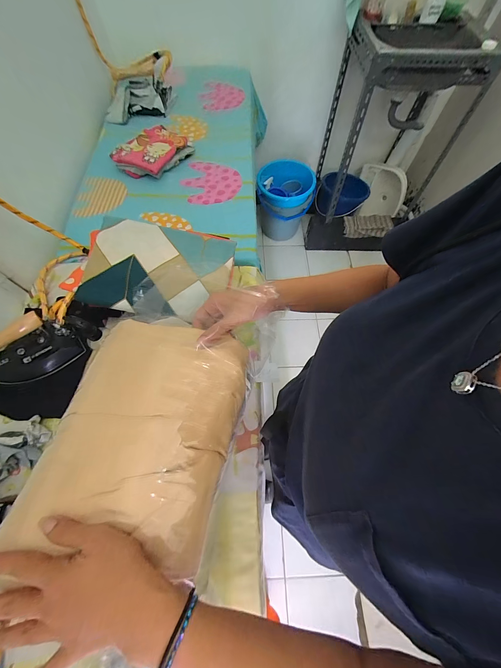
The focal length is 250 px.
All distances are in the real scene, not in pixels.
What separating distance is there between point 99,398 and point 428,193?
6.318 feet

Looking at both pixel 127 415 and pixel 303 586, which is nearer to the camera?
pixel 127 415

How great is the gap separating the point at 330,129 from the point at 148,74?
3.339 feet

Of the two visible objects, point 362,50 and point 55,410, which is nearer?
point 55,410

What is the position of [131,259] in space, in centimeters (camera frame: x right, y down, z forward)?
(-26.8, -16.8, 56.9)

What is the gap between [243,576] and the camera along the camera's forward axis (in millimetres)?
449

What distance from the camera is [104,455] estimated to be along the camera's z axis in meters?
0.289

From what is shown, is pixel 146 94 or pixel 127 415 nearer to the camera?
pixel 127 415

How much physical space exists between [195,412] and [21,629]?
0.240 metres

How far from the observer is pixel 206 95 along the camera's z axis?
115.4 cm

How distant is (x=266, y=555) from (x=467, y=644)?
123.6 cm

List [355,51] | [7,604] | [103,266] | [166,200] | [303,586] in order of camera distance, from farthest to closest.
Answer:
[355,51] > [303,586] > [166,200] > [103,266] > [7,604]

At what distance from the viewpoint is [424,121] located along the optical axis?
1463mm

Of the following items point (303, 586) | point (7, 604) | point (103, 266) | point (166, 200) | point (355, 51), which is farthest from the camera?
point (355, 51)

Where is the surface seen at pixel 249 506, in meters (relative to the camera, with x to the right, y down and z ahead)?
(-0.001, 0.336, 0.495)

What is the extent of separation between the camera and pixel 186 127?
1021 mm

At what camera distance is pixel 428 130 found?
154.5cm

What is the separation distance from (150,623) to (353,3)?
1892 millimetres

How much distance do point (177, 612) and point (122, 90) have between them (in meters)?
1.455

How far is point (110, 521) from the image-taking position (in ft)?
0.868

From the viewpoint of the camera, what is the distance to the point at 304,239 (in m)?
1.748

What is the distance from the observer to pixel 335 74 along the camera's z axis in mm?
1741

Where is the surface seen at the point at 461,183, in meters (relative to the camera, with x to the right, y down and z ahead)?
(1.166, -0.829, 1.396)
